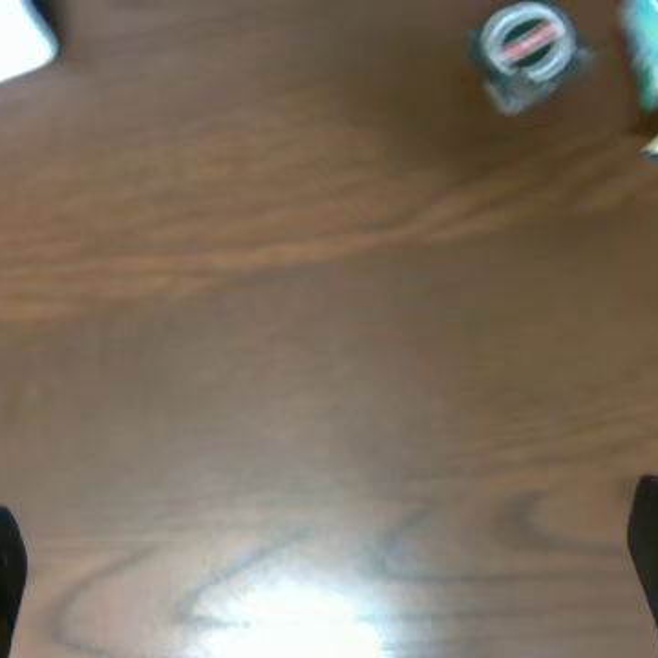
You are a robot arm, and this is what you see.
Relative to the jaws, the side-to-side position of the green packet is 227 mm to the right.
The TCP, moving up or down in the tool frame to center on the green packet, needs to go 84 mm up.
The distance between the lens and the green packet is 391 mm.
